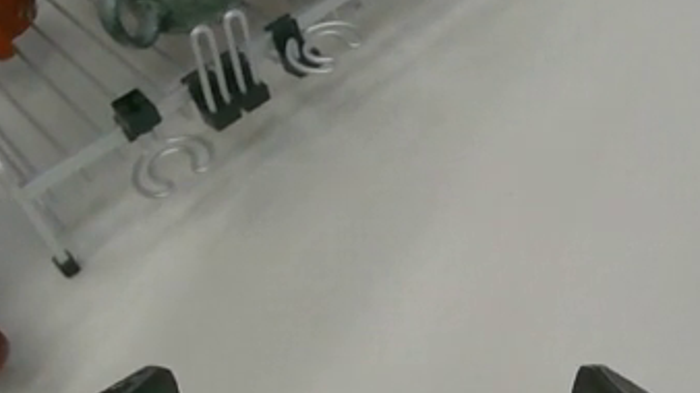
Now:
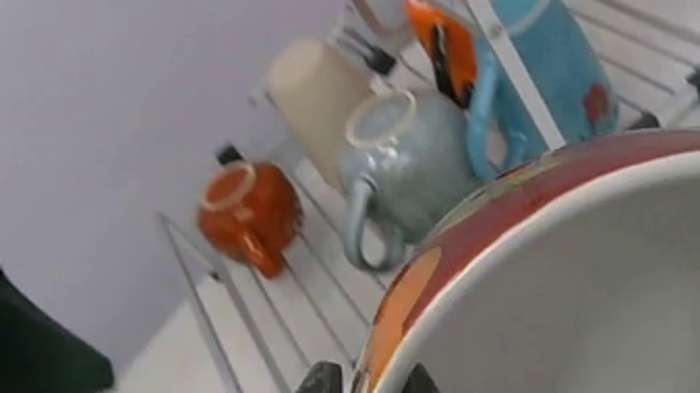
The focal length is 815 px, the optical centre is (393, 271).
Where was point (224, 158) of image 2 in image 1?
out of view
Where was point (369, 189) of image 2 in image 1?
out of view
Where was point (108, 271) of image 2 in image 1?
out of view
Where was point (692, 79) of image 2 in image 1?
out of view
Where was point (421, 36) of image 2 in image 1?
out of view
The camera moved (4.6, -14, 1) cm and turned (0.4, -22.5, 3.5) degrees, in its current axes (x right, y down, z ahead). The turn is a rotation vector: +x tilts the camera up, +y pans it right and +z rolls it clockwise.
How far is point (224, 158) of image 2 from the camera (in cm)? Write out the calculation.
In image 1: out of view, so can't triangulate
Estimated depth ≈ 70.7 cm
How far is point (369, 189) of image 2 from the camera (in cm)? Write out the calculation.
In image 1: out of view, so can't triangulate
Estimated depth ≈ 51.7 cm
